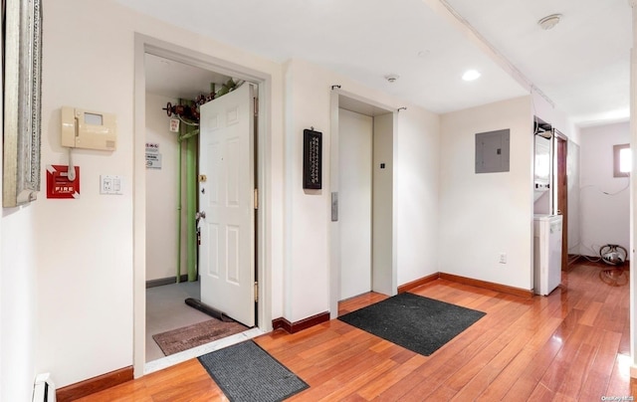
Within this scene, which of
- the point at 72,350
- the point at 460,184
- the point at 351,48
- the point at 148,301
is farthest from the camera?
the point at 460,184

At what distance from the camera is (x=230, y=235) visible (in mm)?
2719

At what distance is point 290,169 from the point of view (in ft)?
8.20

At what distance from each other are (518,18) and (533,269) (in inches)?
106

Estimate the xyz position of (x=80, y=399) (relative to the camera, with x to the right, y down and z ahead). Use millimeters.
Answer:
(-1287, 1072, 1656)

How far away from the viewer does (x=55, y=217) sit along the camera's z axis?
63.0 inches

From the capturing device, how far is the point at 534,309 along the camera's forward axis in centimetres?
301

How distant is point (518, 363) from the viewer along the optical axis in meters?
2.04

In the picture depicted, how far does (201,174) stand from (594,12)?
3.30 meters

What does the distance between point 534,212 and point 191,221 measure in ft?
14.4

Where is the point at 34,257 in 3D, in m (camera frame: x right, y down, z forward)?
(-1.38, 0.27, 1.49)

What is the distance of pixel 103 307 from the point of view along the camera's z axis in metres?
1.74

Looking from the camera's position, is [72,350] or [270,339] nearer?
[72,350]

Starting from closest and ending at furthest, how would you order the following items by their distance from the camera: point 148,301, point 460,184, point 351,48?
point 351,48
point 148,301
point 460,184

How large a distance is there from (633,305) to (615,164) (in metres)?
4.60

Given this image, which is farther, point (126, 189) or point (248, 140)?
point (248, 140)

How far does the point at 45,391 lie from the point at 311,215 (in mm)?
1857

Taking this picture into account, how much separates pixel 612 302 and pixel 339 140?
10.7ft

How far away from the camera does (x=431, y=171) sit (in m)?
4.01

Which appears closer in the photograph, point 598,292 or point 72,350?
point 72,350

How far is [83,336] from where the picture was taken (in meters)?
1.68

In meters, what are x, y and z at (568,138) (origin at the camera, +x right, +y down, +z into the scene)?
(3.88, -0.96, 4.75)

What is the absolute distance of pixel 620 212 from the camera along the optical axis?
5066mm
